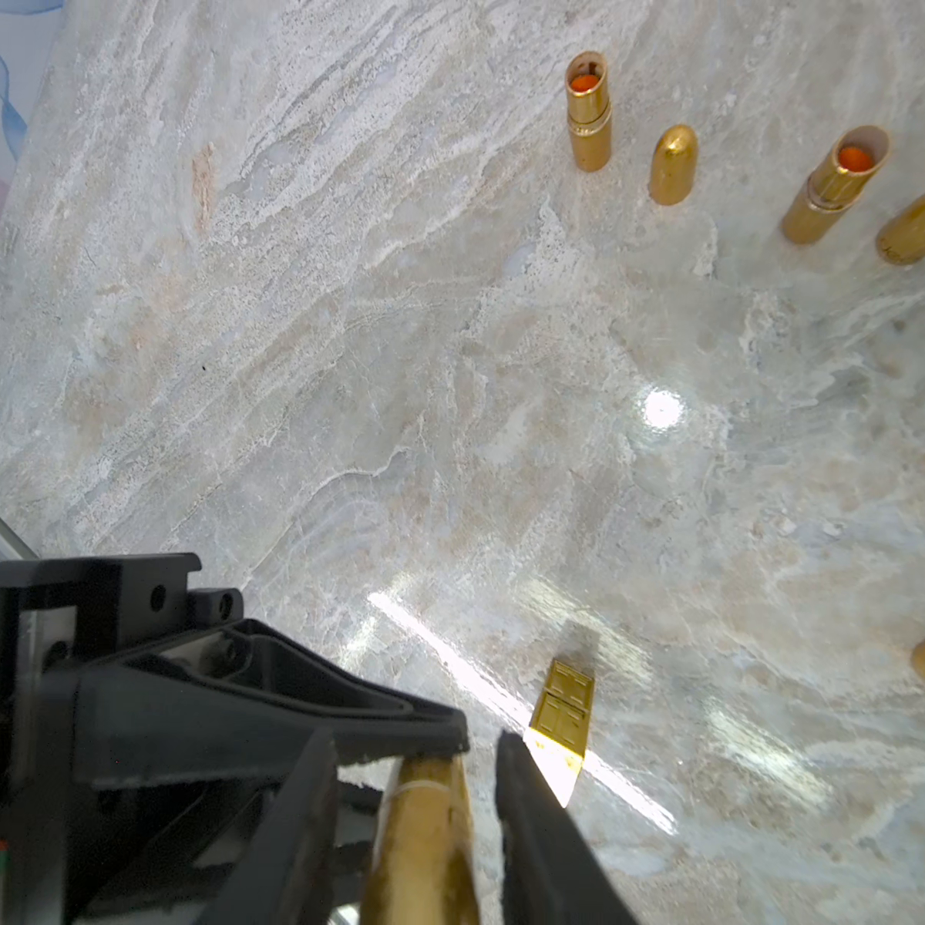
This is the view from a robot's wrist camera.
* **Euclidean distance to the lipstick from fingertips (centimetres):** 1.9
